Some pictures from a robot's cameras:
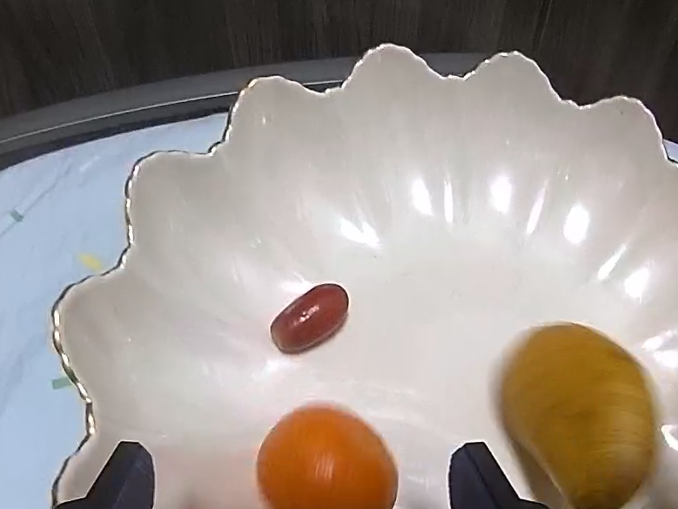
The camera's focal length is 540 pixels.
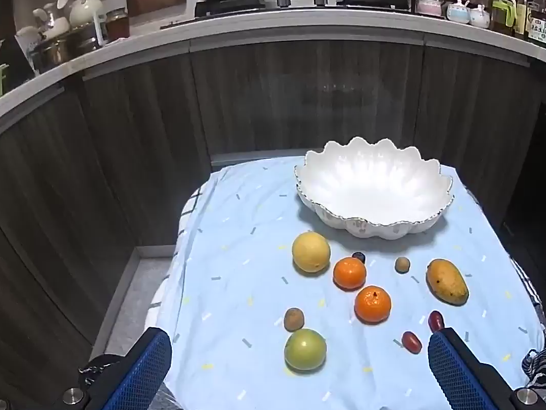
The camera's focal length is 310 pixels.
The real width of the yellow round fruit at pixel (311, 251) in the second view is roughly 5 cm.
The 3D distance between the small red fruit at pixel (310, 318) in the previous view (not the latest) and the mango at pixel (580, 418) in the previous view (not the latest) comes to 10 cm.
